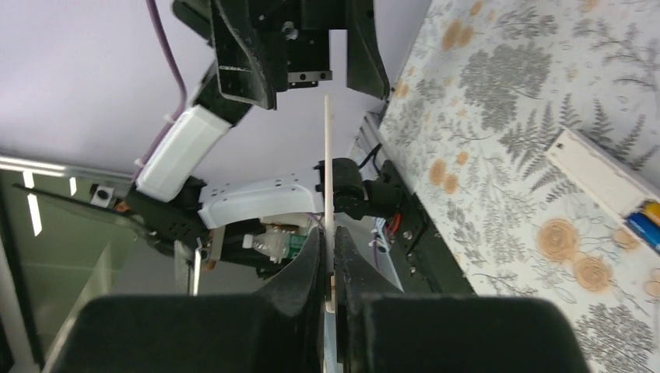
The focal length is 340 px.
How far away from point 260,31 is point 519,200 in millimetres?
303

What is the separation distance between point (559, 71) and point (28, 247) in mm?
3584

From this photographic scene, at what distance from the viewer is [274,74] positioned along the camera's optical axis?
0.29 m

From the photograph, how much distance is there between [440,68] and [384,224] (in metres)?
0.28

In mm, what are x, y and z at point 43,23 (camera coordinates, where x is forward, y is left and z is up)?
(622, 541, 311)

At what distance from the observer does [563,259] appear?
297 mm

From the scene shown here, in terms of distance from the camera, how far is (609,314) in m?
0.26

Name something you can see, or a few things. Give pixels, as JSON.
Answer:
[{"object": "cover", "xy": [328, 171]}]

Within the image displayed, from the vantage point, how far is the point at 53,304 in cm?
300.3

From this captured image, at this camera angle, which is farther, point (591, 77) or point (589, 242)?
point (591, 77)

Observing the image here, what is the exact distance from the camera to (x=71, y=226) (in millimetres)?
2623

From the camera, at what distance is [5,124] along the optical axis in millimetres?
712

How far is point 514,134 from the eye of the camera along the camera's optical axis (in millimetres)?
375

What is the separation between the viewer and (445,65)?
1.742 ft

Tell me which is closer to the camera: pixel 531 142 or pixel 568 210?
pixel 568 210

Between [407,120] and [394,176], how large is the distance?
10.7 centimetres

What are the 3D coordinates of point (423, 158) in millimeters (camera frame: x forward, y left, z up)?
(550, -147, 53)

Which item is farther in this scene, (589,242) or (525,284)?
(525,284)
